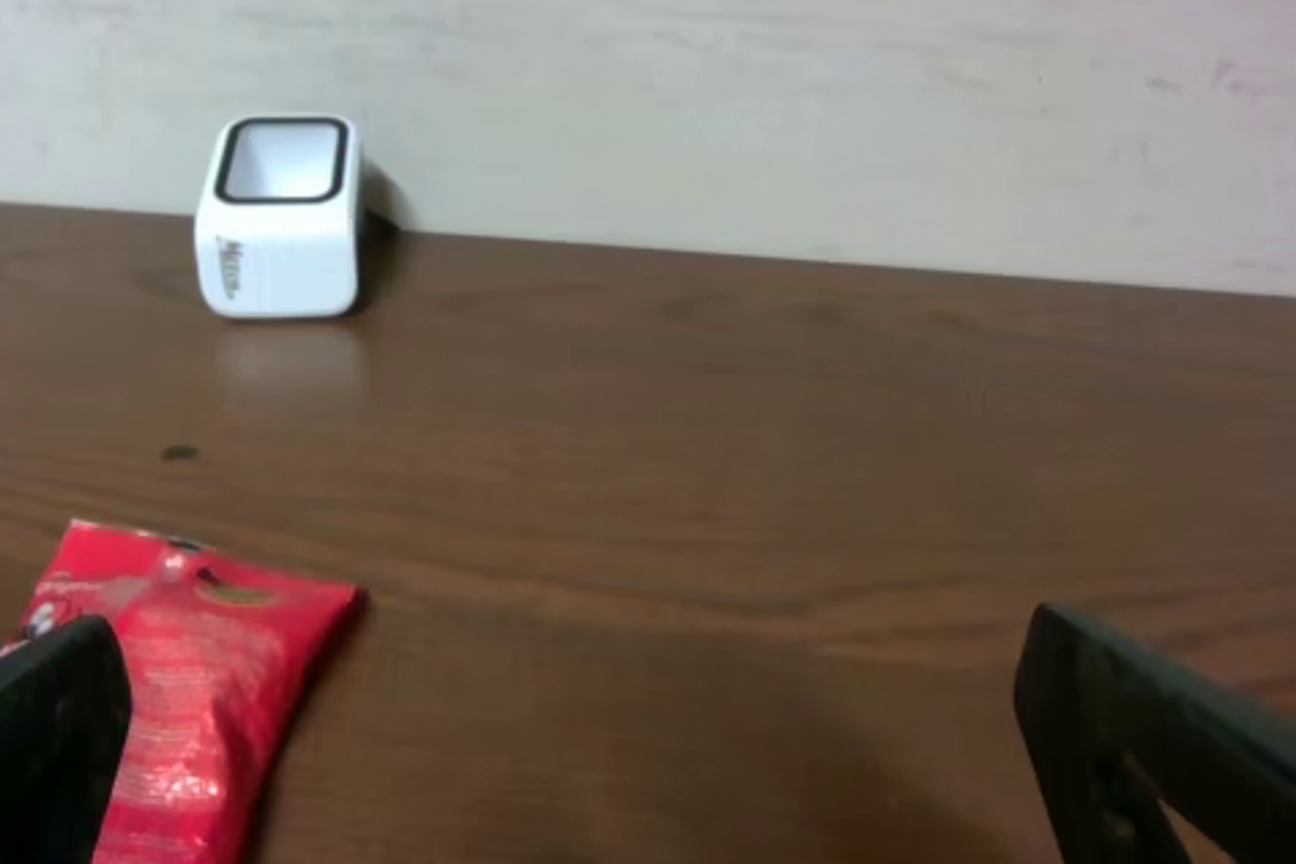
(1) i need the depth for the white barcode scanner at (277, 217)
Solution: Somewhere near 18.8 in.
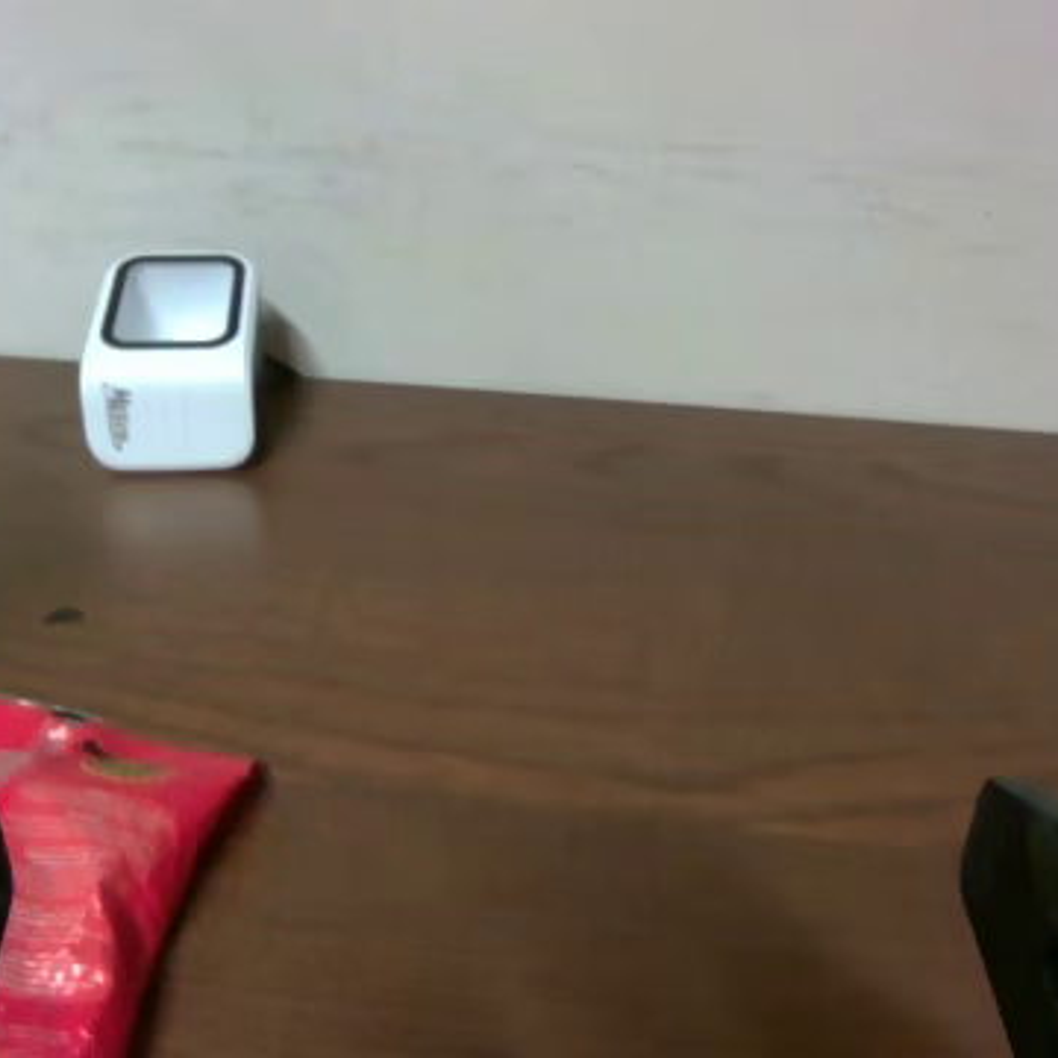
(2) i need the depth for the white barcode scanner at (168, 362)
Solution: Somewhere near 18.8 in.
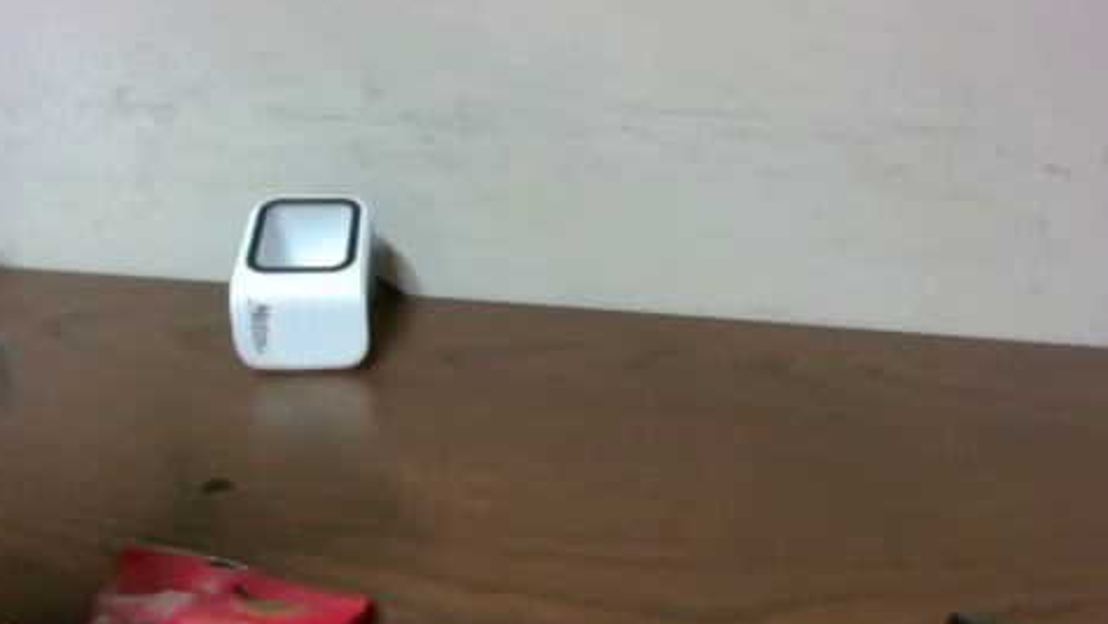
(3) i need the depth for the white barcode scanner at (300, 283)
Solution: Somewhere near 18.8 in.
